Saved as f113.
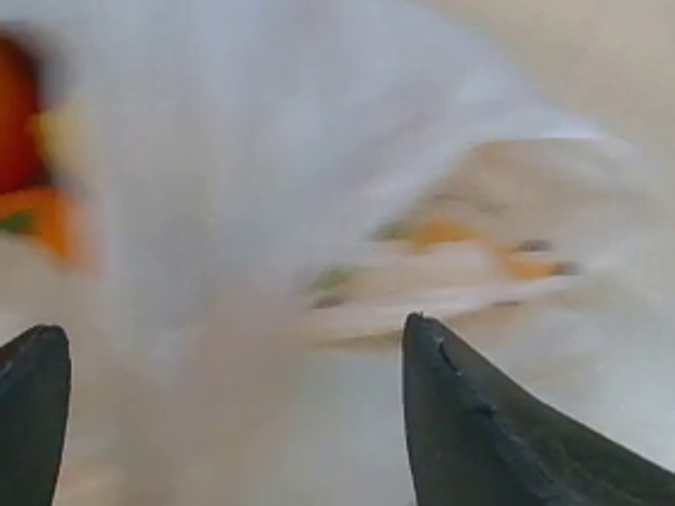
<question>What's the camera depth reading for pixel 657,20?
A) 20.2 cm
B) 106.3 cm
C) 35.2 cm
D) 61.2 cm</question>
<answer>C</answer>
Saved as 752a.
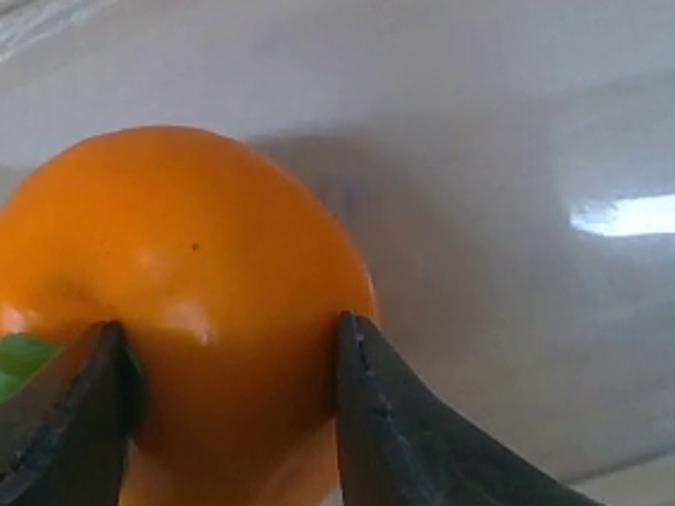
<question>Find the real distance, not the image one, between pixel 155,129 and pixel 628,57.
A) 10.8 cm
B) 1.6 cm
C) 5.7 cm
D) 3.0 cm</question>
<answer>A</answer>
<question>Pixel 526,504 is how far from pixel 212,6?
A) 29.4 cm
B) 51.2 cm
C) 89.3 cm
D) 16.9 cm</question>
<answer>D</answer>
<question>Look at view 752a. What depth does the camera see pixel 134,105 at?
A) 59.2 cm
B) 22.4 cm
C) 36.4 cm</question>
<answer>B</answer>
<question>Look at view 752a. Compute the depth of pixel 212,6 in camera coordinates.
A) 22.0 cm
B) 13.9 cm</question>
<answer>A</answer>
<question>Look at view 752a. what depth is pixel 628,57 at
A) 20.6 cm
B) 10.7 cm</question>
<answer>A</answer>
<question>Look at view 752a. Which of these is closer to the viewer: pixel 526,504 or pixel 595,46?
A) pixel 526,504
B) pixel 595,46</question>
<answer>A</answer>
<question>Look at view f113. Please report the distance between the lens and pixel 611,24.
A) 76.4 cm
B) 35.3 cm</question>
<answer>B</answer>
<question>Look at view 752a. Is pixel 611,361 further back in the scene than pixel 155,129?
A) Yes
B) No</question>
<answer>A</answer>
